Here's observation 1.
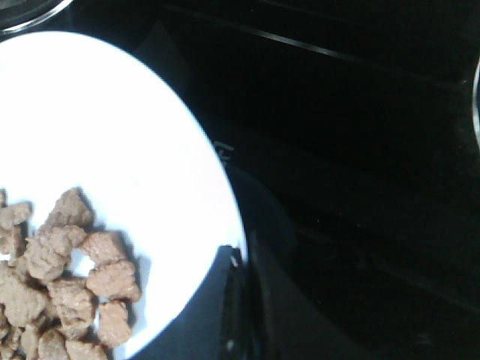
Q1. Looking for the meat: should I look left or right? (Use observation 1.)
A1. left

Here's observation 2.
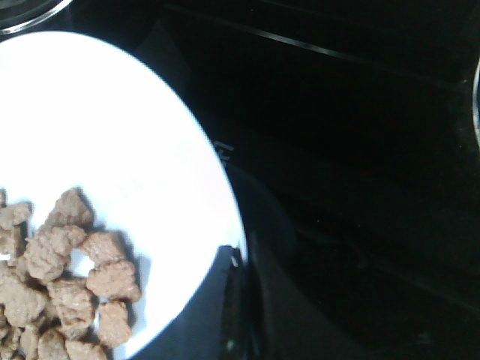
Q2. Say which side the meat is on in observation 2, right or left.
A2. left

